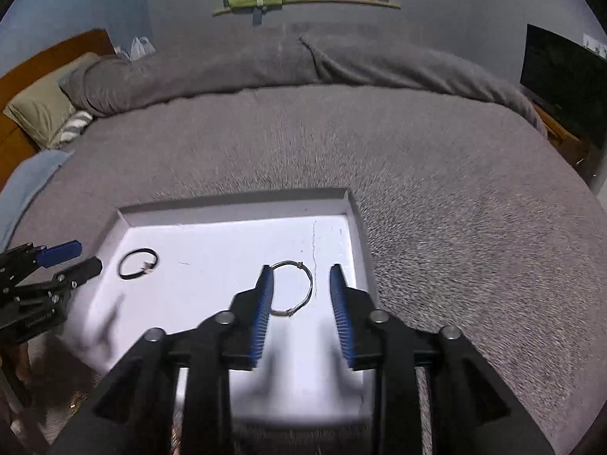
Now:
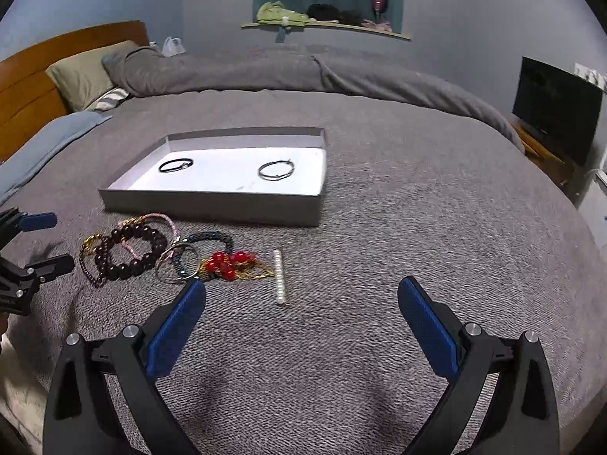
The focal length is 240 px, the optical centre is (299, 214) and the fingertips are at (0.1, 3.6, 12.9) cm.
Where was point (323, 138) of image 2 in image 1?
[348, 202]
